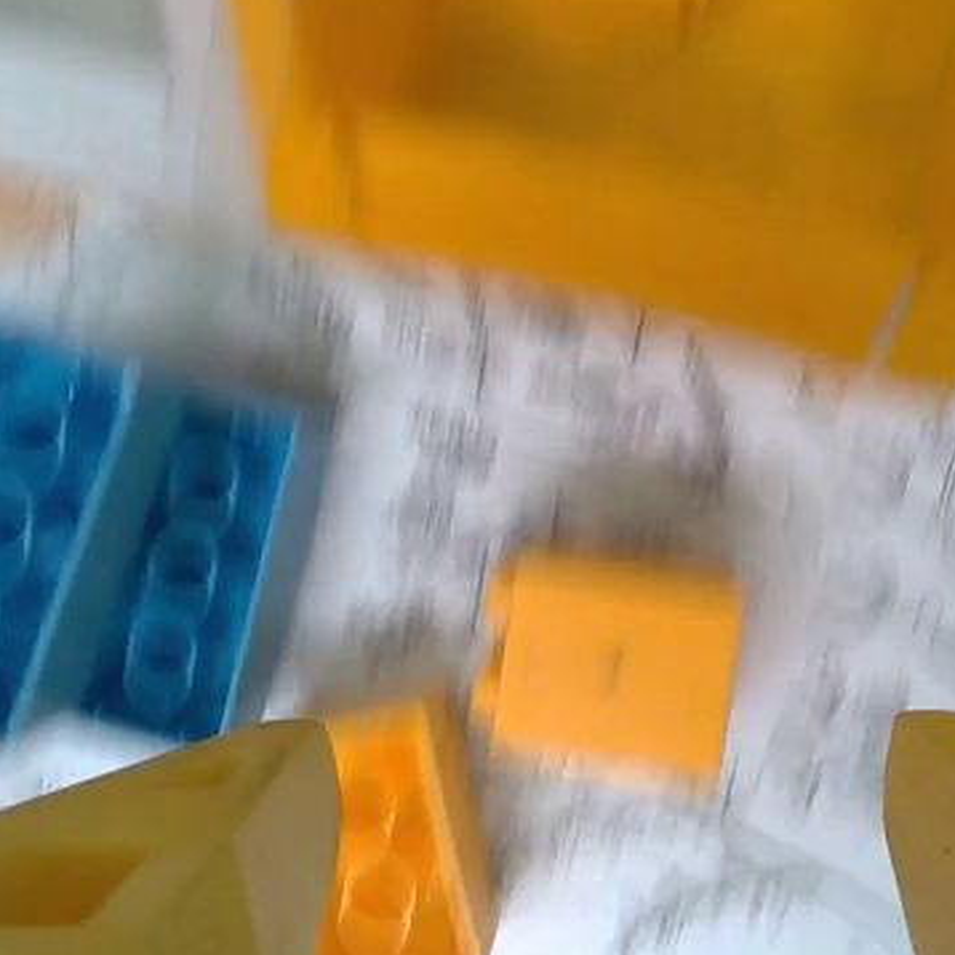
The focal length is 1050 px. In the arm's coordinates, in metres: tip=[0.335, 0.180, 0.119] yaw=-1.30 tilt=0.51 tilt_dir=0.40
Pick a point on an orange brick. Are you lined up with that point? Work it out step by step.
Orange brick: at (612, 662)
Going straight down, the gripper lands at: (642, 616)
Gap right in the image ≈ -0.005 m
Gap up in the image ≈ -0.007 m
Image right, in the arm's axes = (cos(yaw), sin(yaw)) = (cos(-1.30), sin(-1.30)) = (0.267, -0.964)
Image up, in the arm's axes = (-sin(yaw), cos(yaw)) = (0.964, 0.267)
Move = gap right × image right + gap up × image up = -0.005 × (0.267, -0.964) + (-0.007) × (0.964, 0.267) = (-0.008, 0.003) m
Target = tip + move = (0.335, 0.180) + (-0.008, 0.003) = (0.327, 0.183) m
Distance to move = √((-0.008)² + 0.003²) = 0.009 m
Lined up (within 0.02 m)? 0.009 < 0.02, so yes
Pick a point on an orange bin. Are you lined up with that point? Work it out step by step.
Orange bin: at (593, 220)
Going straight down, the gripper lands at: (642, 616)
Gap right in the image ≈ -0.005 m
Gap up in the image ≈ 0.064 m
Image right, in the arm's axes = (cos(yaw), sin(yaw)) = (cos(-1.30), sin(-1.30)) = (0.267, -0.964)
Image up, in the arm's axes = (-sin(yaw), cos(yaw)) = (0.964, 0.267)
Move = gap right × image right + gap up × image up = -0.005 × (0.267, -0.964) + 0.064 × (0.964, 0.267) = (0.060, 0.022) m
Target = tip + move = (0.335, 0.180) + (0.060, 0.022) = (0.395, 0.202) m
Distance to move = √(0.060² + 0.022²) = 0.064 m
Lined up (within 0.02 m)? 0.064 ≥ 0.02, so no
